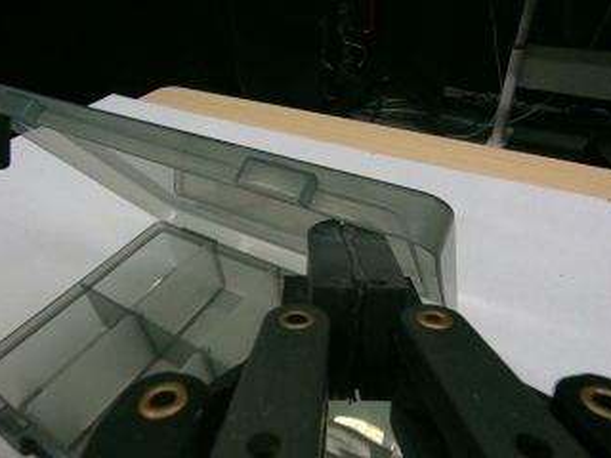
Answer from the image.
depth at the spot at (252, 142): 0.448 m
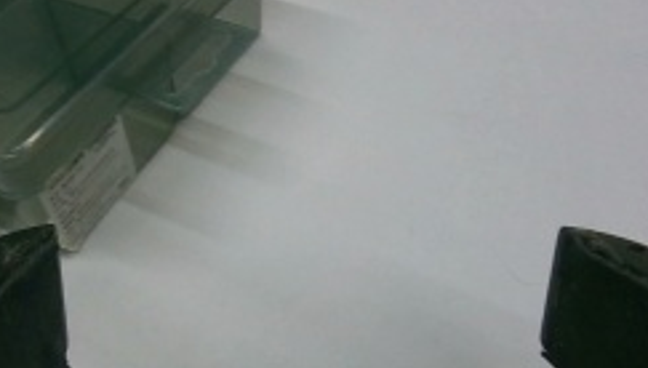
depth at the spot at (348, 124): 0.208 m
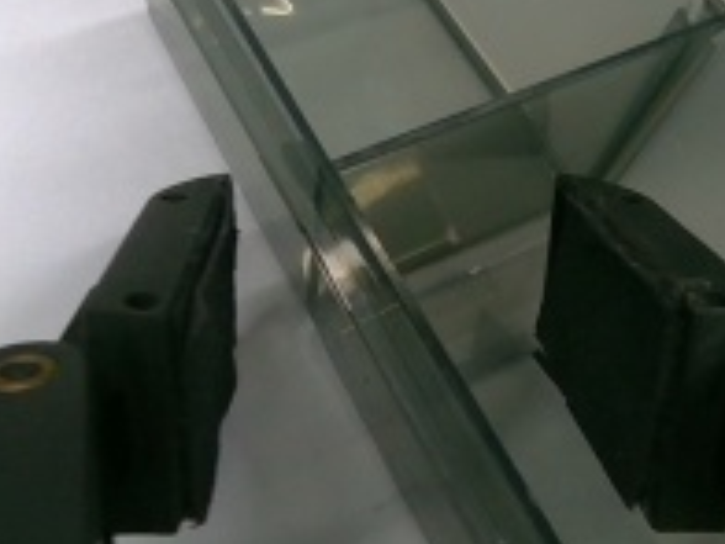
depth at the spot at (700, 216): 0.103 m
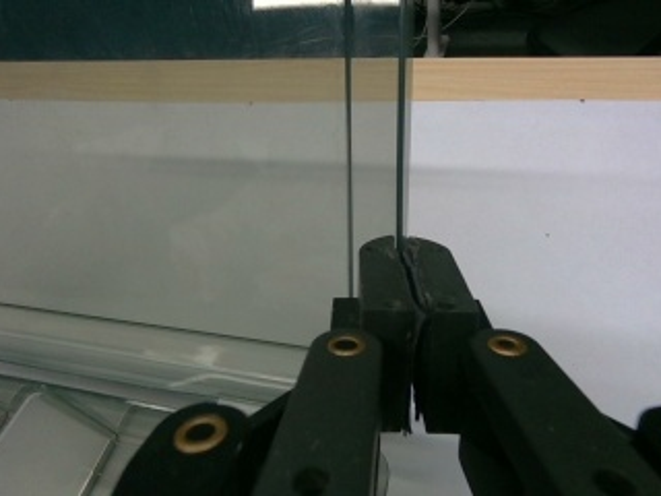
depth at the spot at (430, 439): 0.143 m
